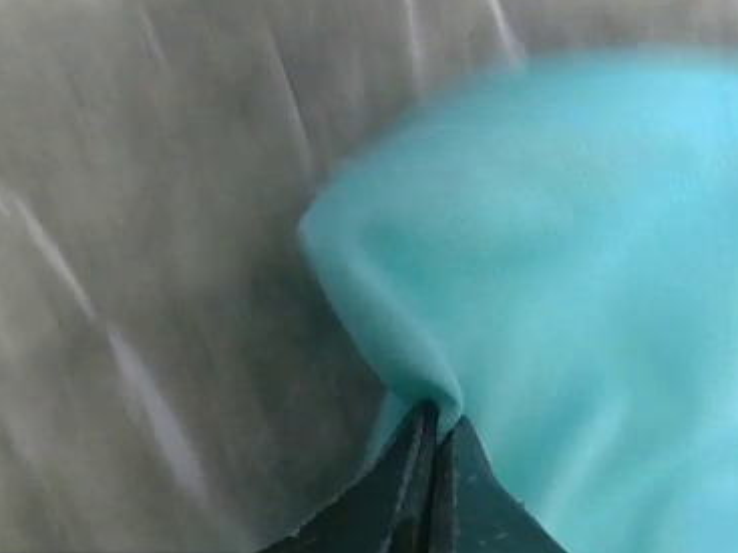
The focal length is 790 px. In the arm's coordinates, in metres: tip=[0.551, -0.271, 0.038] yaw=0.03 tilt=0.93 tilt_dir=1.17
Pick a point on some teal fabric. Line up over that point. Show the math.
Teal fabric: at (618, 256)
Where the gripper would land: (411, 418)
Error right in the image ≈ 0.043 m
Error up in the image ≈ 0.034 m
Image right, in the arm's axes = (cos(yaw), sin(yaw)) = (cos(0.03), sin(0.03)) = (1.000, 0.030)
Image up, in the arm's axes = (-sin(yaw), cos(yaw)) = (-0.030, 1.000)
Move = error right × image right + error up × image up = 0.043 × (1.000, 0.030) + 0.034 × (-0.030, 1.000) = (0.042, 0.035) m
Goal = tip + move = (0.551, -0.271) + (0.042, 0.035) = (0.593, -0.236) m
Distance to move = √(0.042² + 0.035²) = 0.055 m
Already lined up (within 0.02 m)? 0.055 ≥ 0.02, so no
